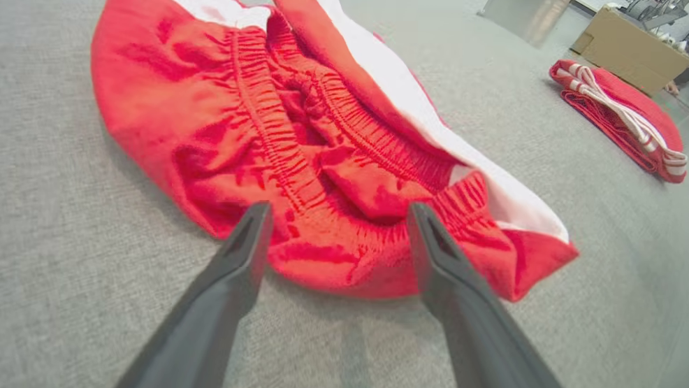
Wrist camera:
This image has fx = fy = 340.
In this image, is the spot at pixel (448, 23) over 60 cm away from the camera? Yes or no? no
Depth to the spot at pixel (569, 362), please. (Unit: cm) 18.0 cm
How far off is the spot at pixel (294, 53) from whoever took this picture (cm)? 20.0 cm
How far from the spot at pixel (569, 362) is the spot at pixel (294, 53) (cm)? 22.7 cm
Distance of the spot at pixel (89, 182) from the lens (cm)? 13.8 cm
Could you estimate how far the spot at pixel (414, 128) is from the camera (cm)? 16.4 cm
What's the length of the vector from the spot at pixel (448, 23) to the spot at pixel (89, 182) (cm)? 47.7 cm
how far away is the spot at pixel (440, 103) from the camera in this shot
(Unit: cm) 28.3 cm
